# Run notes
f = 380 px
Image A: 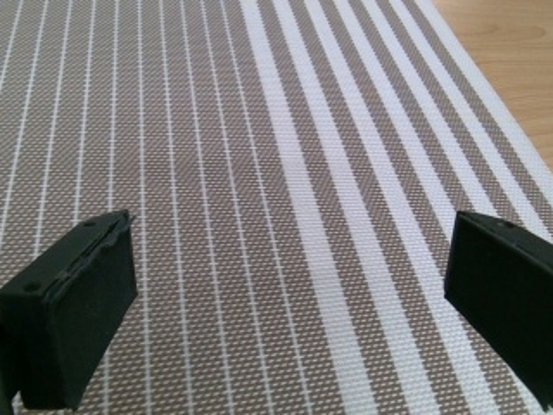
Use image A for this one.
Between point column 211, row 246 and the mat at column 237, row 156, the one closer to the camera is point column 211, row 246.
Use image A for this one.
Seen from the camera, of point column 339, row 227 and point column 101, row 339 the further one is point column 339, row 227.
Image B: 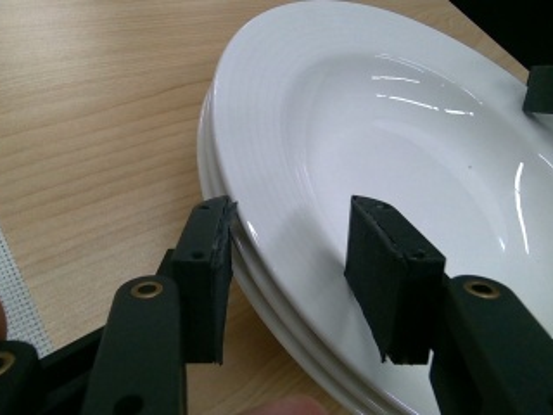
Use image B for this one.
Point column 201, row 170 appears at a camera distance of 10.8 cm.
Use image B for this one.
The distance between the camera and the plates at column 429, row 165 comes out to 19.9 cm.
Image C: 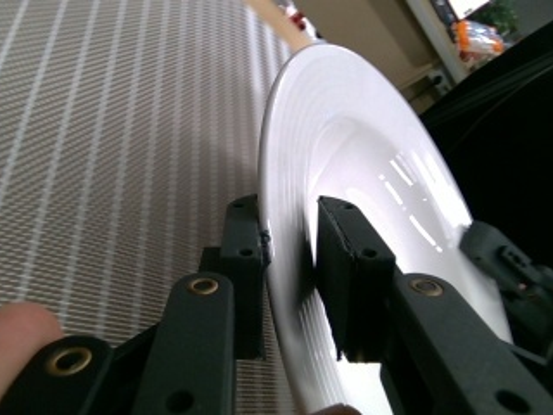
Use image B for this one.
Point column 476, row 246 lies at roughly 18.1 cm from the camera.
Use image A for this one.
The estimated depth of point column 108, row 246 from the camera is 7.6 cm.
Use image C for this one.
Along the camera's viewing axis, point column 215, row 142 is 21.0 cm out.
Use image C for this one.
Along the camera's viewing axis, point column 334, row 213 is 9.6 cm out.
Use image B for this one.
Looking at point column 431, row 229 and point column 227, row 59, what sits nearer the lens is point column 227, row 59.
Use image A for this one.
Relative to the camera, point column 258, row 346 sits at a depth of 13.1 cm.
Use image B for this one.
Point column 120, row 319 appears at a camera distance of 6.0 cm.
